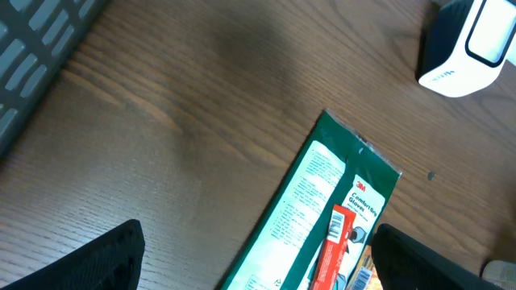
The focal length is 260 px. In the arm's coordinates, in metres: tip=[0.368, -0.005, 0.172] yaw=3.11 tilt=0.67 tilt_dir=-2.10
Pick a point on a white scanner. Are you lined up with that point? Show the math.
White scanner: at (470, 35)
Where the gripper would land if it went straight down: (193, 199)
Error right in the picture ≈ 0.327 m
Error up in the picture ≈ 0.207 m
Picture right, in the arm's axes = (cos(yaw), sin(yaw)) = (cos(3.11), sin(3.11)) = (-1.000, 0.032)
Picture up, in the arm's axes = (-sin(yaw), cos(yaw)) = (-0.032, -1.000)
Move = error right × picture right + error up × picture up = 0.327 × (-1.000, 0.032) + 0.207 × (-0.032, -1.000) = (-0.334, -0.197) m
New position = tip + move = (0.368, -0.005) + (-0.334, -0.197) = (0.034, -0.202) m
Length of the move = √((-0.334)² + (-0.197)²) = 0.388 m
Lined up (within 0.02 m)? 0.388 ≥ 0.02, so no
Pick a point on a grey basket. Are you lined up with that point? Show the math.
Grey basket: at (43, 24)
Where the gripper would land if it went straight down: (193, 199)
Error right in the picture ≈ -0.107 m
Error up in the picture ≈ 0.114 m
Picture right, in the arm's axes = (cos(yaw), sin(yaw)) = (cos(3.11), sin(3.11)) = (-1.000, 0.032)
Picture up, in the arm's axes = (-sin(yaw), cos(yaw)) = (-0.032, -1.000)
Move = error right × picture right + error up × picture up = -0.107 × (-1.000, 0.032) + 0.114 × (-0.032, -1.000) = (0.103, -0.117) m
New position = tip + move = (0.368, -0.005) + (0.103, -0.117) = (0.471, -0.122) m
Length of the move = √(0.103² + (-0.117)²) = 0.156 m
Lined up (within 0.02 m)? 0.156 ≥ 0.02, so no
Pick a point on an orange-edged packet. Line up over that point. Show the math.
Orange-edged packet: at (343, 216)
Where the gripper would land if it went straight down: (193, 199)
Error right in the picture ≈ 0.167 m
Error up in the picture ≈ -0.020 m
Picture right, in the arm's axes = (cos(yaw), sin(yaw)) = (cos(3.11), sin(3.11)) = (-1.000, 0.032)
Picture up, in the arm's axes = (-sin(yaw), cos(yaw)) = (-0.032, -1.000)
Move = error right × picture right + error up × picture up = 0.167 × (-1.000, 0.032) + (-0.020) × (-0.032, -1.000) = (-0.166, 0.025) m
New position = tip + move = (0.368, -0.005) + (-0.166, 0.025) = (0.202, 0.020) m
Length of the move = √((-0.166)² + 0.025²) = 0.168 m
Lined up already (within 0.02 m)? 0.168 ≥ 0.02, so no
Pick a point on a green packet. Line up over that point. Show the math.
Green packet: at (339, 174)
Where the gripper would land if it went straight down: (193, 199)
Error right in the picture ≈ 0.166 m
Error up in the picture ≈ 0.028 m
Picture right, in the arm's axes = (cos(yaw), sin(yaw)) = (cos(3.11), sin(3.11)) = (-1.000, 0.032)
Picture up, in the arm's axes = (-sin(yaw), cos(yaw)) = (-0.032, -1.000)
Move = error right × picture right + error up × picture up = 0.166 × (-1.000, 0.032) + 0.028 × (-0.032, -1.000) = (-0.167, -0.023) m
New position = tip + move = (0.368, -0.005) + (-0.167, -0.023) = (0.201, -0.028) m
Length of the move = √((-0.167)² + (-0.023)²) = 0.169 m
Lined up already (within 0.02 m)? 0.169 ≥ 0.02, so no
